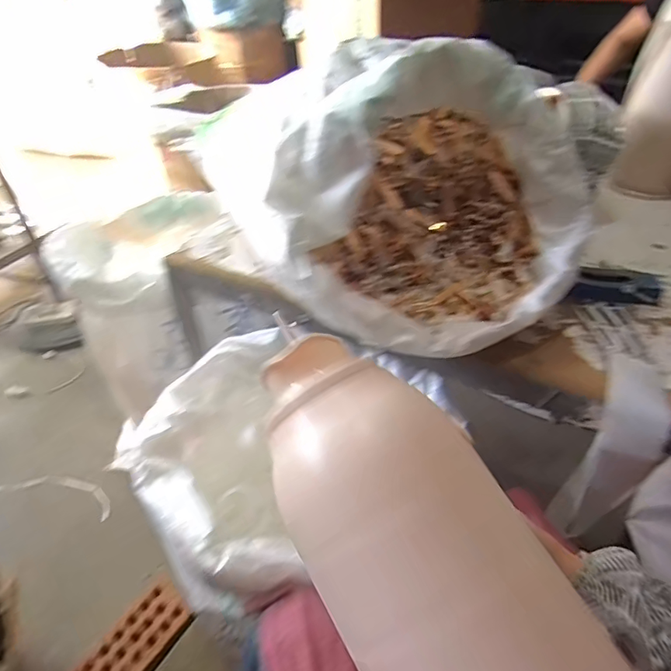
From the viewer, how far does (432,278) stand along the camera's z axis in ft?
1.959

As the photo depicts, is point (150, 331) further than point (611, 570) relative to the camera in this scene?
Yes

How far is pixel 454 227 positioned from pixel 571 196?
5.95 inches

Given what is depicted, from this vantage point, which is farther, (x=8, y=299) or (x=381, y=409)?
(x=8, y=299)

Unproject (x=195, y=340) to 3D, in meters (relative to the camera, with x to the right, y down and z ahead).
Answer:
(-0.254, 0.009, 0.850)

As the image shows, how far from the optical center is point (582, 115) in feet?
2.431

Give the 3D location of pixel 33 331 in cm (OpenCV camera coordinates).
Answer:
(-105.8, -1.5, 163.9)

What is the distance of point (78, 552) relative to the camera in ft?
3.670

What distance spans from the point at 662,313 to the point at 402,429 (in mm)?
506

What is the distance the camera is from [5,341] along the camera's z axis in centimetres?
173.5

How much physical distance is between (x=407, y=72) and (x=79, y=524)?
122.8 cm

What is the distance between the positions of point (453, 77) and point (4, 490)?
4.614 feet

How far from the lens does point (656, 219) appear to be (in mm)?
834

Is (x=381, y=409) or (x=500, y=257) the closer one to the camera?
(x=381, y=409)

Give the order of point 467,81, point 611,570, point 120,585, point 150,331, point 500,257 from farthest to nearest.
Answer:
point 120,585 > point 150,331 > point 500,257 > point 467,81 > point 611,570

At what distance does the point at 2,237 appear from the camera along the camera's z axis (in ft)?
5.764

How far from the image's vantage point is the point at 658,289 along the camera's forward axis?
61.3cm

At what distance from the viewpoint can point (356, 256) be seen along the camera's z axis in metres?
0.595

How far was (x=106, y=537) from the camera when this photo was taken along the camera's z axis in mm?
1146

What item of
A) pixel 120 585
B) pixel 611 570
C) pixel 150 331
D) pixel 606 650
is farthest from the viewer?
pixel 120 585

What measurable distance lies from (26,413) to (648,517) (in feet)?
5.903

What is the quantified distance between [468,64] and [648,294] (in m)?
0.372

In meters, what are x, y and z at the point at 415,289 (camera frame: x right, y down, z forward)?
(0.102, -0.059, 0.598)
